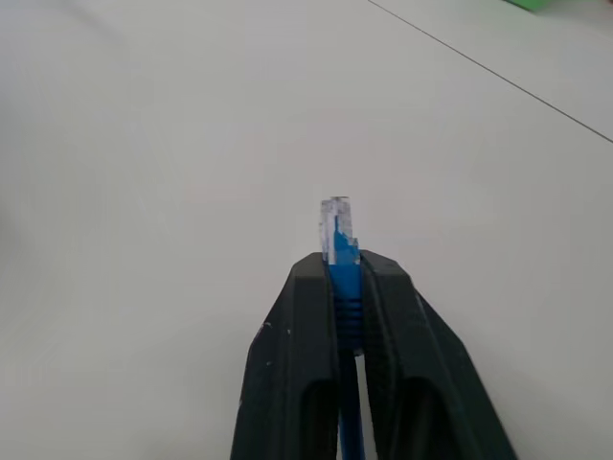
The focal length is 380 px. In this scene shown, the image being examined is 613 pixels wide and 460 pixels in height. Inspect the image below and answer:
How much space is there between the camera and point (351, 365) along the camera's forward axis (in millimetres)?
81

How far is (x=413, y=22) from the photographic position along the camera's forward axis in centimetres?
23.8

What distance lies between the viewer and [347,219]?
9.6 cm

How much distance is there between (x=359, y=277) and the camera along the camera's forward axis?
3.28 inches

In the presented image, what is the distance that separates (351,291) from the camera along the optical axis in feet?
0.27

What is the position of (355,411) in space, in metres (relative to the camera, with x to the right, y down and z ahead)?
(0.011, 0.039, 0.080)

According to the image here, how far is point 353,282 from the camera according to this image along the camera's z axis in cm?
8.3

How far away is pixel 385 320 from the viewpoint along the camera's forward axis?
0.214 ft

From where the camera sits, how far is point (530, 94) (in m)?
0.20

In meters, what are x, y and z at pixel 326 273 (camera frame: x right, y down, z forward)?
(0.005, 0.009, 0.078)

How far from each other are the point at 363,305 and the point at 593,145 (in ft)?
0.59
